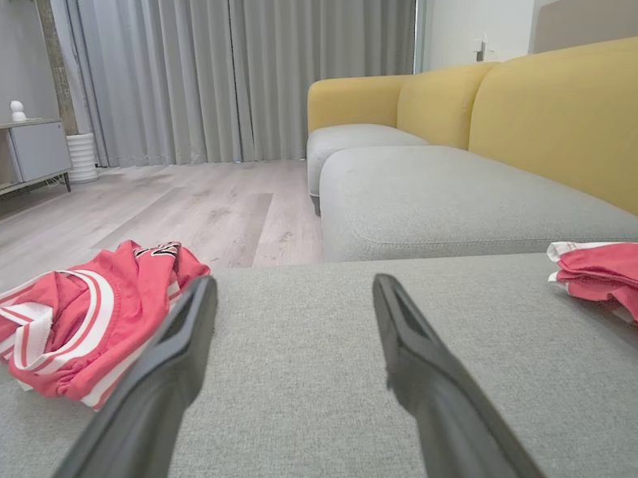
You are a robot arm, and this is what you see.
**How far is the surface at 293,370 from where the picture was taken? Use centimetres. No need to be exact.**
About 29 cm.

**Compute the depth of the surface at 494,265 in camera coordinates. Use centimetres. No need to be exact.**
About 46 cm.

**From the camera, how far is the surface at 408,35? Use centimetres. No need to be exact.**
About 351 cm.

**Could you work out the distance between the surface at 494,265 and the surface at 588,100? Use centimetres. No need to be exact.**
About 76 cm.

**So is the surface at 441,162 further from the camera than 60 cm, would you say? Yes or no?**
Yes.

